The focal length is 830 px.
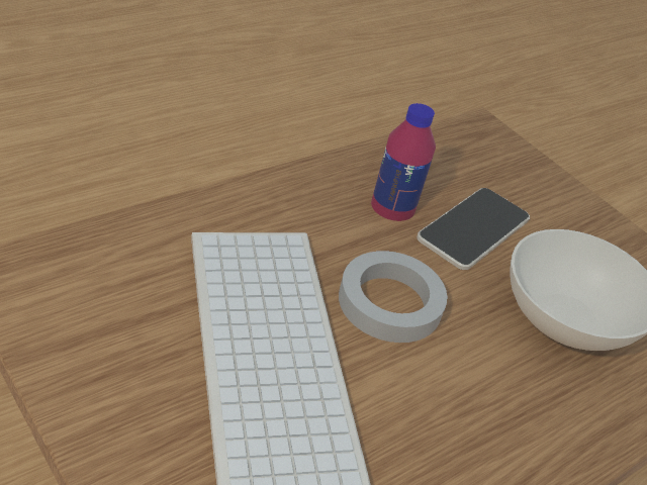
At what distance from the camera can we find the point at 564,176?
114.8cm

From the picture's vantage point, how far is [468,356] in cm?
86.5

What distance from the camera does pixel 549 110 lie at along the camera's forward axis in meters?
2.52

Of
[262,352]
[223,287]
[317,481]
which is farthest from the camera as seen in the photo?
[223,287]

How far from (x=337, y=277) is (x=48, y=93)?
1.48 meters

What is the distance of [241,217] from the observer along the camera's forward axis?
38.02 inches

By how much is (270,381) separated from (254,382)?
0.050ft

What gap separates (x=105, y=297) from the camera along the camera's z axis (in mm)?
838

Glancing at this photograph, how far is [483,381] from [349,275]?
0.580ft

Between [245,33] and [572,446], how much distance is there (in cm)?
199.9

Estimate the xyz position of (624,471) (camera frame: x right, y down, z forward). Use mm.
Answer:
(284, 216, 791)

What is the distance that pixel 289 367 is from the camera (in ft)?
2.59

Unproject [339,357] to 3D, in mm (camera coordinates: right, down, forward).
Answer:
(16, 115, 833)

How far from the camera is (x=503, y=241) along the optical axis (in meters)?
1.02

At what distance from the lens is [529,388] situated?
846 millimetres

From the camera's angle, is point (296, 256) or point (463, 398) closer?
point (463, 398)

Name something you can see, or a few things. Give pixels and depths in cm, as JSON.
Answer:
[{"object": "bottle", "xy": [404, 165], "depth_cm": 95.7}, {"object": "bowl", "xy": [583, 290], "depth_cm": 96.2}, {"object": "phone", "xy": [473, 228], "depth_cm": 101.2}]

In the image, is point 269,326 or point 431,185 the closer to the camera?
point 269,326
